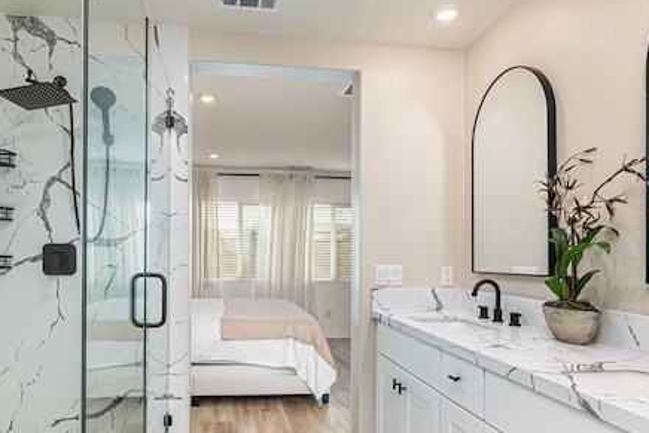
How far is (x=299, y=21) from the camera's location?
236 centimetres

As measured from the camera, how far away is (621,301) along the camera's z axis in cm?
167

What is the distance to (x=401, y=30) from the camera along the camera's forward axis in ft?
8.13

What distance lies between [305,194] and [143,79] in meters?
4.71

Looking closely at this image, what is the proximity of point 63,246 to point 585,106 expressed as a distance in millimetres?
2433

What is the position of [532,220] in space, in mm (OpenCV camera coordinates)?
(916, 25, 2121)

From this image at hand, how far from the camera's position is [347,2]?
2.19m

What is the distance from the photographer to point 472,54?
265 cm

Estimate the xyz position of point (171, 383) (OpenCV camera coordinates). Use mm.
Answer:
(-816, 889, 2309)

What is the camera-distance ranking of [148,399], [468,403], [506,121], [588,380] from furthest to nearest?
[506,121]
[148,399]
[468,403]
[588,380]

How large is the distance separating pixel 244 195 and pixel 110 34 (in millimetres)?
5104

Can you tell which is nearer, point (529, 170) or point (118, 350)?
point (118, 350)

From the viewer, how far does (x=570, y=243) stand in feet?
5.93

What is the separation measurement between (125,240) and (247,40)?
142 centimetres

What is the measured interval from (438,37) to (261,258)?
176 inches

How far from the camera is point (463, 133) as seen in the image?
270cm

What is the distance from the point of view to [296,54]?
8.37ft

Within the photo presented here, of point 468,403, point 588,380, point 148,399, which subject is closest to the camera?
point 588,380

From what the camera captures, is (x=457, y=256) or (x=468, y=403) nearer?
(x=468, y=403)

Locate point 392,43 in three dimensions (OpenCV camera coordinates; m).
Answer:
(0.37, -0.96, 2.63)

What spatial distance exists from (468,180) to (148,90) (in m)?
1.76

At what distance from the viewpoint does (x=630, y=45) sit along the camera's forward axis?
1.68 m
